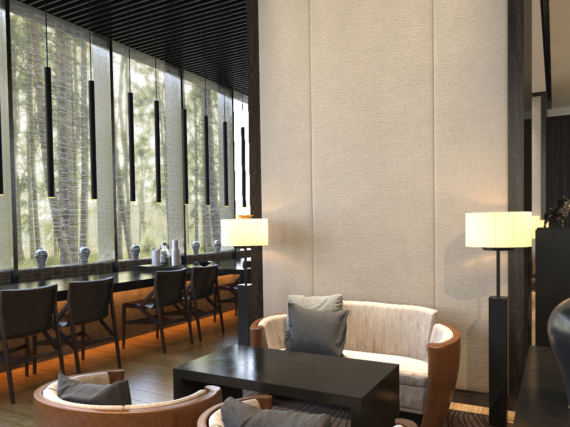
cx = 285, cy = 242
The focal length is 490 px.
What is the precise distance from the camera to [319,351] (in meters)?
3.36

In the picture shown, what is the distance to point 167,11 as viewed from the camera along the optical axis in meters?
6.13

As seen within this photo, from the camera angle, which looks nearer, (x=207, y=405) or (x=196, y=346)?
(x=207, y=405)

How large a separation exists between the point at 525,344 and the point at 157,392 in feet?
8.80

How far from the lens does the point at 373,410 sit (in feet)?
7.28

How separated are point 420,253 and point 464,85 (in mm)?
1197

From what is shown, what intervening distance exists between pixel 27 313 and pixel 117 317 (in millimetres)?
1778

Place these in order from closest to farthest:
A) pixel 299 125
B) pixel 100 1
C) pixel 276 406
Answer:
1. pixel 276 406
2. pixel 299 125
3. pixel 100 1

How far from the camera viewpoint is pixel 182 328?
6156 millimetres

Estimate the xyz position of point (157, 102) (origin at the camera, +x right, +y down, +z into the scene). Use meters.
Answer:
(-1.57, -1.74, 6.09)

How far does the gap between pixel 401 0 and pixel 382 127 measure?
0.90m

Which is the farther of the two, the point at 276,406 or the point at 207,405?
the point at 276,406

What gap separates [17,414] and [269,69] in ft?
10.5

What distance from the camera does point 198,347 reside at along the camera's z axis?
5.17m

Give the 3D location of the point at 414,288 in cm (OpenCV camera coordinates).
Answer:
(94, 34, 359)

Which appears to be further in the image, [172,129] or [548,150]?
[548,150]

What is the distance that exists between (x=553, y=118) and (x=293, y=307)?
13.0 metres

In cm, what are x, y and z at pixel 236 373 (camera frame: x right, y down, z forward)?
(-24, 66, 246)

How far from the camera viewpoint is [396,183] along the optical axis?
3627 millimetres

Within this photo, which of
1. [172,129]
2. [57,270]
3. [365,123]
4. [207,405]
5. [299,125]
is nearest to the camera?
[207,405]

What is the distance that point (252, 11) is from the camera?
4.16m

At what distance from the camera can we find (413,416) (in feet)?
10.5

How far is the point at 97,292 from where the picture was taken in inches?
170
